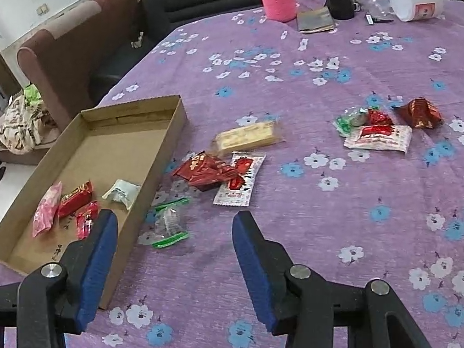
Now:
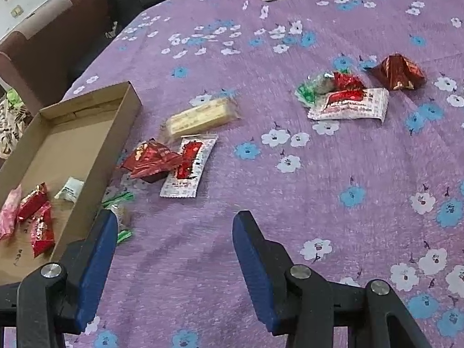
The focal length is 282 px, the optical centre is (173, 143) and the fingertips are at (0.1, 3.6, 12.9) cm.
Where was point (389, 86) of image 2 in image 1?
[412, 124]
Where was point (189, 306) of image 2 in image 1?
[245, 300]
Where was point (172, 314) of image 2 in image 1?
[228, 307]
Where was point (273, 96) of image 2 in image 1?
[314, 124]
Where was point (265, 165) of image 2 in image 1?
[308, 183]
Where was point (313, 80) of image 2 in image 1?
[350, 114]
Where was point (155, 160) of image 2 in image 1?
[211, 171]
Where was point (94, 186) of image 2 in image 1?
[148, 190]
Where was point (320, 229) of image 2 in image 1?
[354, 238]
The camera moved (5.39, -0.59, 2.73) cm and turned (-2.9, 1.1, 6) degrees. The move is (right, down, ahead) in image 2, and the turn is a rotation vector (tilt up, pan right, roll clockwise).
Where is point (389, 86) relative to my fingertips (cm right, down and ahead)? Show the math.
Match in image 1: (412, 124)
Lens distortion: too large to triangulate
Estimated depth ≈ 20.9 cm
Right of the camera ≈ 20.8 cm
Down from the camera ≈ -5.4 cm
From the fingertips = (right, down, depth) − fingertips = (20.8, -5.4, 20.9) − (0.1, 3.6, 12.9) = (20.7, -9.0, 8.0) cm
If I closed now, would that point be between the fingertips? no
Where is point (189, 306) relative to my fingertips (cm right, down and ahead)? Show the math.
Match in image 1: (245, 300)
Lens distortion: too large to triangulate
Estimated depth ≈ 17.5 cm
Right of the camera ≈ 1.1 cm
Down from the camera ≈ 11.6 cm
From the fingertips = (right, down, depth) − fingertips = (1.1, 11.6, 17.5) − (0.1, 3.6, 12.9) = (1.0, 8.0, 4.6) cm
If I closed now, would that point be between the fingertips? no
